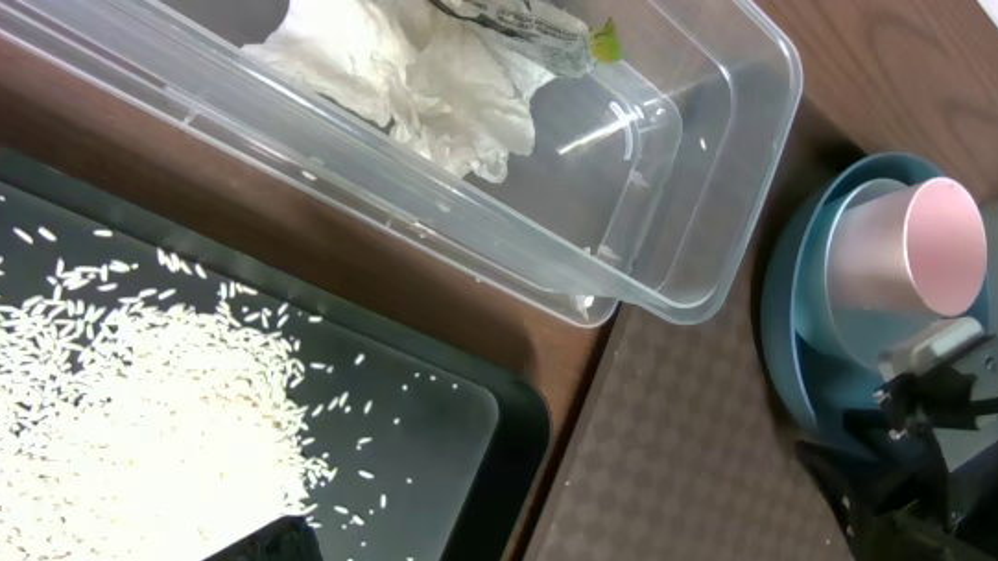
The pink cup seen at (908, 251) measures 8.7 cm across.
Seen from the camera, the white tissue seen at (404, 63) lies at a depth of 23.6 cm.
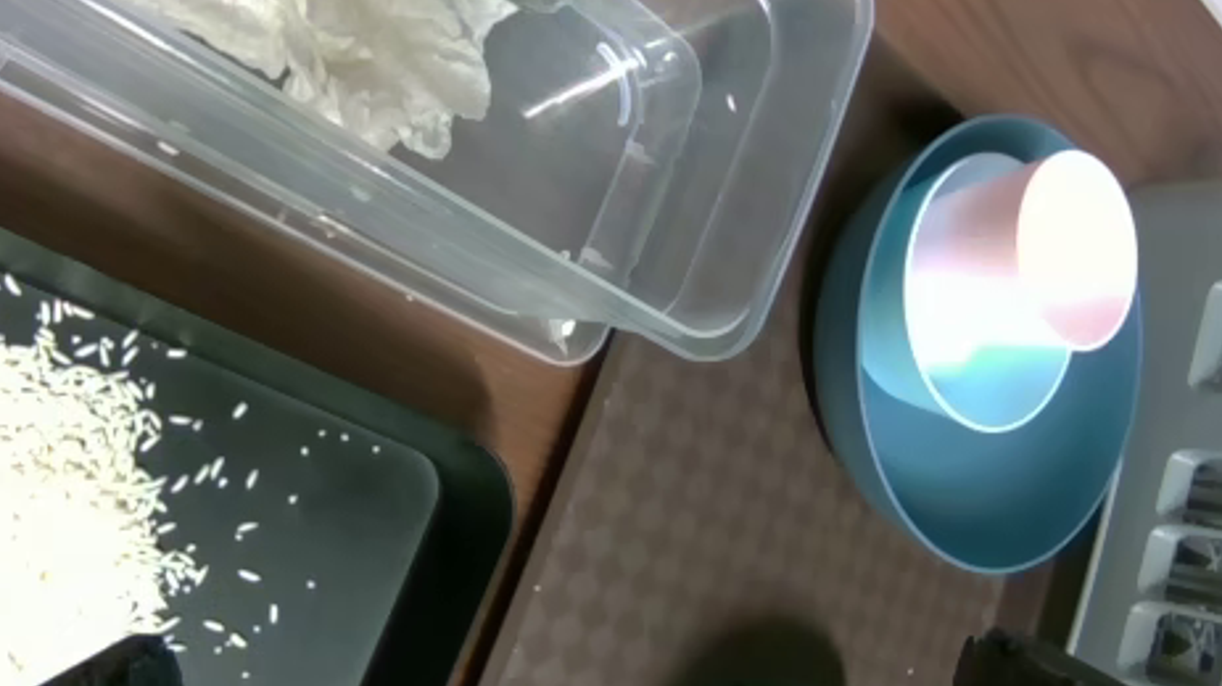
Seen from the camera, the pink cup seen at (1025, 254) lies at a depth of 31.0 cm.
